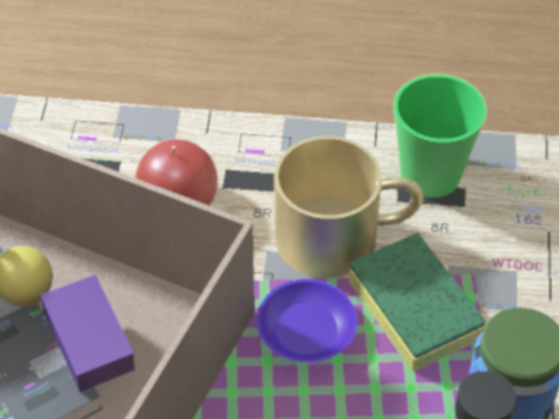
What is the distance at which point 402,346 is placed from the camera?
3.470 feet

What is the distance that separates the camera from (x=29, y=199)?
1.114 m

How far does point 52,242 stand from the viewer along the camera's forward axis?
1137mm

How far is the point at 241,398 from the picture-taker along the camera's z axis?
104.7cm

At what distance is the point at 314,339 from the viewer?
1.076 m

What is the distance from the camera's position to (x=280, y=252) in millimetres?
1129

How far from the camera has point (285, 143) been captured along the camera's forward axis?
121.1 cm

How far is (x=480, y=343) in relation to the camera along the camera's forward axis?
0.958 meters
